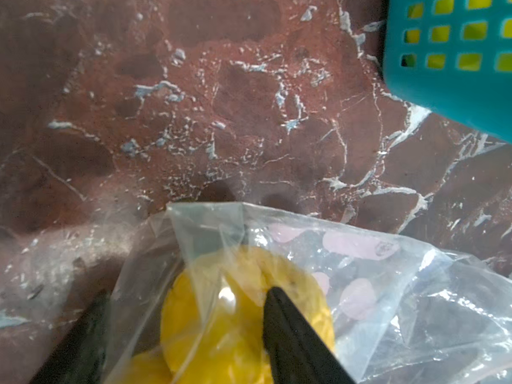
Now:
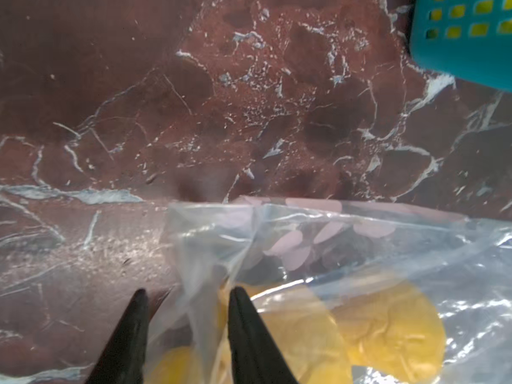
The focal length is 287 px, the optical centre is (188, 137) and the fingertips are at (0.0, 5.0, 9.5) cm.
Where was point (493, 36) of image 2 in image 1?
[489, 71]
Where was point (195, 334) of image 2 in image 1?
out of view
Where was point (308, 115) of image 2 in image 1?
[256, 173]
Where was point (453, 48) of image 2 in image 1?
[437, 81]
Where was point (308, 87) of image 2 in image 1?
[253, 139]
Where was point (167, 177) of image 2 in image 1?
[60, 286]
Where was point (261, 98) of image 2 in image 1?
[186, 164]
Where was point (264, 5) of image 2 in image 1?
[177, 44]
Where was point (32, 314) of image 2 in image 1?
out of view
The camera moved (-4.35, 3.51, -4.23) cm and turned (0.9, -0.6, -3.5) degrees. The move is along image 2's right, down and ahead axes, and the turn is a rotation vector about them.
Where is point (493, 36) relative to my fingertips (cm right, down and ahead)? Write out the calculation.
In image 1: (489, 71)
Lens distortion: small
Without the rotation = (489, 71) rotated by (-0.9, 0.6, 3.5) degrees = (498, 94)
Parallax in y = 94 − 36 = 58 px
Pixels from centre = 94 − 137 = -43 px
Depth = (focal length × move down − pixels from centre × move ahead) ÷ parallax = (287 × 3.51 − (-43) × (-4.23)) ÷ 58 = (1007.37 − 181.89) ÷ 58 = 825.48 ÷ 58 = 14.2 cm
Right of the camera ≈ 15.2 cm
Down from the camera ≈ -4.7 cm
Offset = (right, down, depth) − fingertips = (15.2, -4.7, 14.2) − (0.0, 5.0, 9.5) = (15.2, -9.7, 4.7) cm
Would the fingertips close on that exact spot? no
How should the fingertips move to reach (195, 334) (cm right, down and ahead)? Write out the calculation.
In image 1: out of view, so can't triangulate
Depth by eye ≈ 16.8 cm
Right of the camera ≈ 0.4 cm
Down from the camera ≈ 10.8 cm
Offset = (right, down, depth) − fingertips = (0.4, 10.8, 16.8) − (0.0, 5.0, 9.5) = (0.4, 5.8, 7.3) cm
Would the fingertips close on that exact spot? no
